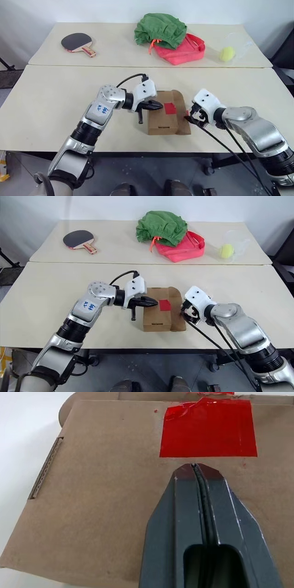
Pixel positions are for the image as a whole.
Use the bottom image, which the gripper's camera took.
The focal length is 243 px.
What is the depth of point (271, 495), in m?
0.099
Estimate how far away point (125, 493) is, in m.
0.103
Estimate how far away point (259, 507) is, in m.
0.096
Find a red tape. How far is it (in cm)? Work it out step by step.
Position in the image: (208, 428)
Edge pixels: (163, 427), (253, 426)
Apparent span = sqrt((253 - 163)^2 + (427 - 426)^2) = 90 px
Physical span ≈ 4.5 cm
Depth = focal length * physical span / apparent span = 243 * 4.5 / 90 = 12.2 cm
